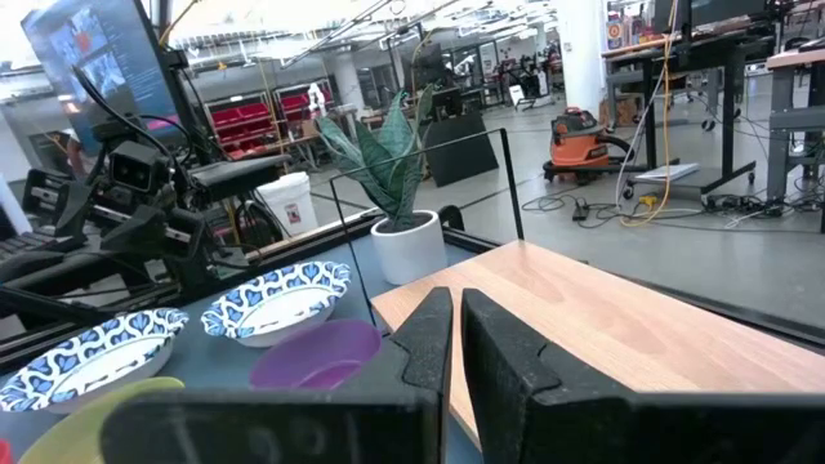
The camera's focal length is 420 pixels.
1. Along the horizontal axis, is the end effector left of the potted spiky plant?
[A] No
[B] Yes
A
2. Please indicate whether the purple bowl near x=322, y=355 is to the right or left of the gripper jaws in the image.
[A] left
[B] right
A
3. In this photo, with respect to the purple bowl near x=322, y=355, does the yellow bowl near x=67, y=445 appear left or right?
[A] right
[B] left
B
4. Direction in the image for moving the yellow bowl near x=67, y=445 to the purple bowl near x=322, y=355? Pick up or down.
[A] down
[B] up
B
